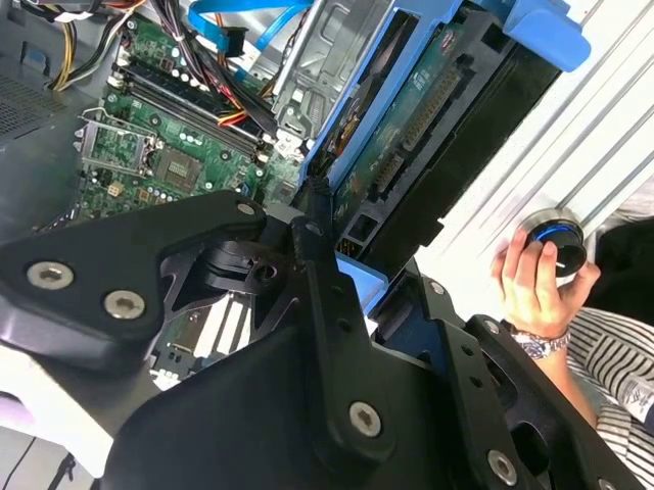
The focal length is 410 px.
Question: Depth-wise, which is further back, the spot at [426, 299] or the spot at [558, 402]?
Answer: the spot at [426, 299]

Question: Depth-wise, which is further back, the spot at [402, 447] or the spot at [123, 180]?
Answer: the spot at [123, 180]

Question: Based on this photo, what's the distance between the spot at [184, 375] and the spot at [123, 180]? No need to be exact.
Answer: ~216 mm

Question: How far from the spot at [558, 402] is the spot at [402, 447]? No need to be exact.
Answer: ~49 mm

